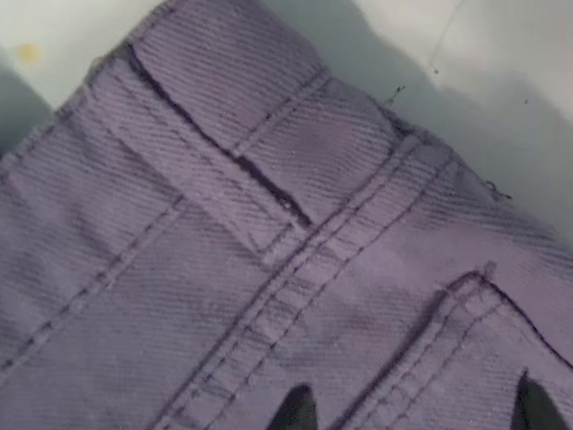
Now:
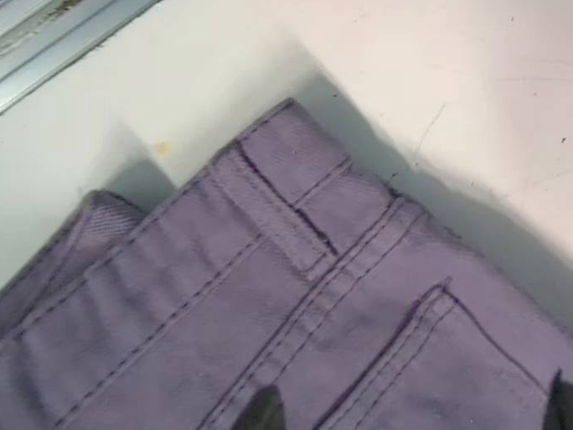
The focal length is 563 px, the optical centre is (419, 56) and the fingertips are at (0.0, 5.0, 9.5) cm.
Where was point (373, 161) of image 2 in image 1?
[365, 71]
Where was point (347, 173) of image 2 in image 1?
[319, 96]
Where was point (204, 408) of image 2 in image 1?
out of view
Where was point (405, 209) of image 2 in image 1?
[418, 157]
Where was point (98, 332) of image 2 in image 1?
out of view
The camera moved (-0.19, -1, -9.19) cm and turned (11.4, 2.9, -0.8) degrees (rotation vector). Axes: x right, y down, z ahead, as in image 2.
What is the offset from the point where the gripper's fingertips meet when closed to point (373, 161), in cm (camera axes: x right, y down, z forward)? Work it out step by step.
In image 1: (365, 71)
Lens distortion: small
Without the rotation = (365, 71) rotated by (-11.4, -2.9, 0.8) degrees = (333, 185)
Disparity in x = 333 - 373 = -40 px
Pixels from centre = 333 - 419 = -86 px
Depth = (focal length * move right - pixels from centre * move ahead) / disparity = (563 * (-0.19) - (-86) * (-9.19)) / (-40) = (-106.97 - 790.34) / (-40) = -897.31 / (-40) = 22.4 cm
Right of the camera ~ -1.9 cm
Down from the camera ~ 3.9 cm
From the fingertips = (right, down, depth) - fingertips = (-1.9, 3.9, 22.4) - (0.0, 5.0, 9.5) = (-1.9, -1.1, 12.9) cm
Would the fingertips close on that exact spot? no
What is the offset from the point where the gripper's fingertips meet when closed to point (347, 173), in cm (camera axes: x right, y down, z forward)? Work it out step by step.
In image 1: (319, 96)
Lens distortion: small
Without the rotation = (319, 96) rotated by (-11.4, -2.9, 0.8) degrees = (284, 211)
Disparity in x = 284 - 347 = -63 px
Pixels from centre = 284 - 419 = -135 px
Depth = (focal length * move right - pixels from centre * move ahead) / disparity = (563 * (-0.19) - (-135) * (-9.19)) / (-63) = (-106.97 - 1240.65) / (-63) = -1347.62 / (-63) = 21.4 cm
Right of the camera ~ -2.8 cm
Down from the camera ~ 4.1 cm
From the fingertips = (right, down, depth) - fingertips = (-2.8, 4.1, 21.4) - (0.0, 5.0, 9.5) = (-2.8, -0.9, 11.9) cm
Would the fingertips close on that exact spot? no
